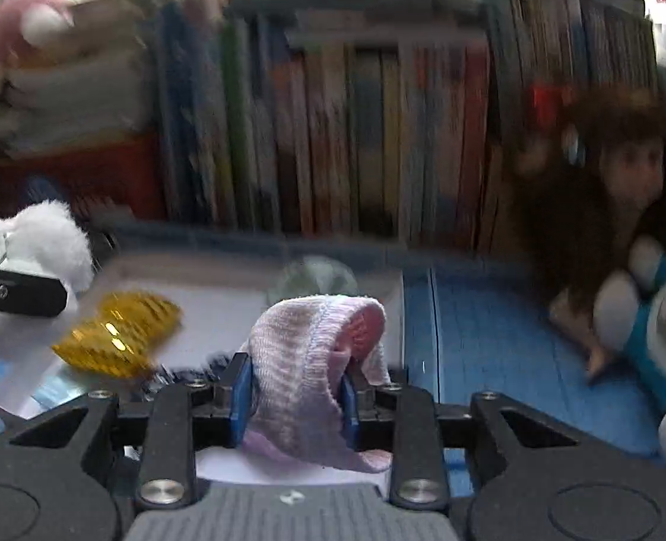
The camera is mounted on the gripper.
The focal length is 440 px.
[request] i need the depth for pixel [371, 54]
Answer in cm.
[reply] 42.2 cm.
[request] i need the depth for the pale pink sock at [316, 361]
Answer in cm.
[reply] 11.9 cm.
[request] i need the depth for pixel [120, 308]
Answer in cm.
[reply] 34.4 cm.
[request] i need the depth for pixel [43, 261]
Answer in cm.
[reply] 18.5 cm.
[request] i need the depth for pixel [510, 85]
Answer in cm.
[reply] 40.6 cm.
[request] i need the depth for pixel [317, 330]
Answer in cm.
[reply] 12.4 cm.
